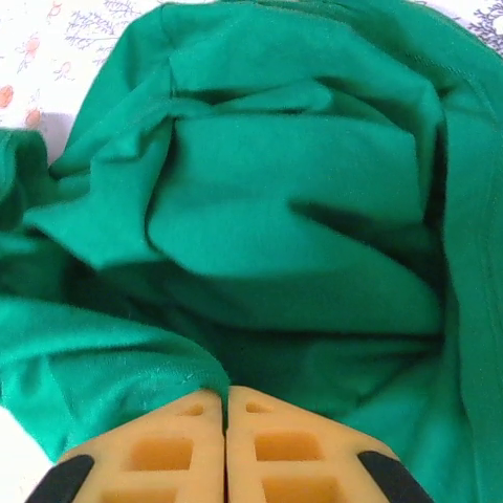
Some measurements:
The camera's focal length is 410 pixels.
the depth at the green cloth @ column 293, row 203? about 13.2 cm
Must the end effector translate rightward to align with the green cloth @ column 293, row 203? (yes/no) yes
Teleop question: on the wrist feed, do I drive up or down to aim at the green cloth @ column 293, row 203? up
